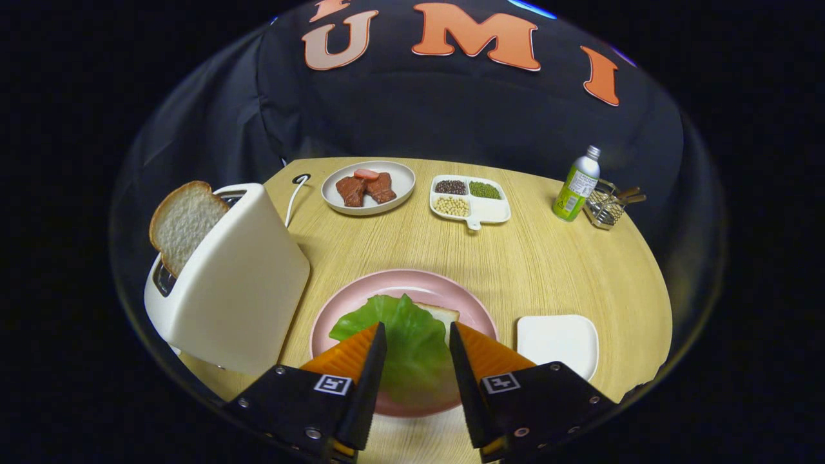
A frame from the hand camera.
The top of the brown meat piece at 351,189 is 3.4 cm above the table.
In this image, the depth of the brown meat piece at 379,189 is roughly 42.0 cm.
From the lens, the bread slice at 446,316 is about 22.1 cm away.
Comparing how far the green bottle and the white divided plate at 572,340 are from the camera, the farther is the green bottle.
